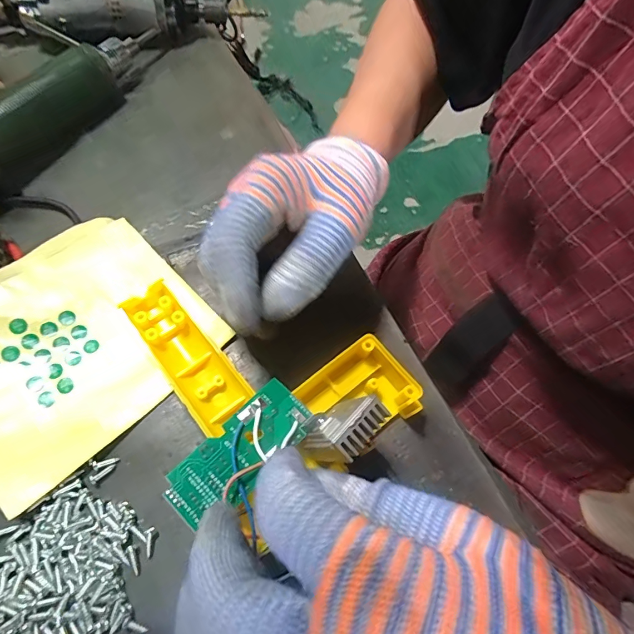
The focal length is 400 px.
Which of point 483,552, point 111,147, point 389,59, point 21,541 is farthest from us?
point 111,147

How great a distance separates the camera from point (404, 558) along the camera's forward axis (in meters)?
0.102

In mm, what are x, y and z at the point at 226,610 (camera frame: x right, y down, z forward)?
(-25, 82, 105)

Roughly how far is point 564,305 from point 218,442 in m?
0.198

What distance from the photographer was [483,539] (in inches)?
4.69

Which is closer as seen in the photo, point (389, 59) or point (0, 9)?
point (389, 59)

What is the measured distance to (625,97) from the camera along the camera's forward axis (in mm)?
179

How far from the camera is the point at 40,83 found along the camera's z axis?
300mm

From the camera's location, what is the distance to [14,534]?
18.9 centimetres

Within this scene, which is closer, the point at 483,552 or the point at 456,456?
the point at 483,552

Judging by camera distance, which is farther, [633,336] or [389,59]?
[389,59]

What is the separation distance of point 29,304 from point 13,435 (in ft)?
0.259

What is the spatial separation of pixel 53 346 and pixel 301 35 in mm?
1885

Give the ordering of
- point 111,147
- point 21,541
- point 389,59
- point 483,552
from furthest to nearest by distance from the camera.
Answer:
point 111,147
point 389,59
point 21,541
point 483,552

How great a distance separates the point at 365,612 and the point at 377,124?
0.260m

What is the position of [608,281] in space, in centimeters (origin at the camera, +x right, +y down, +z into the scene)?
(13.8, -1.6, 20.7)

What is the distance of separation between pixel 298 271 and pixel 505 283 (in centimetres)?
15.8

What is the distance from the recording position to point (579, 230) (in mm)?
208

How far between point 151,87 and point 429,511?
1.307 feet

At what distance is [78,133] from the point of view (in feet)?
1.055

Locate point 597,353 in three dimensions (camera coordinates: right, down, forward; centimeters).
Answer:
(14.6, 2.0, 22.5)

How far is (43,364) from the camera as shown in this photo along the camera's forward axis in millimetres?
221

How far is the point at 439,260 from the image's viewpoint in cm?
35.5
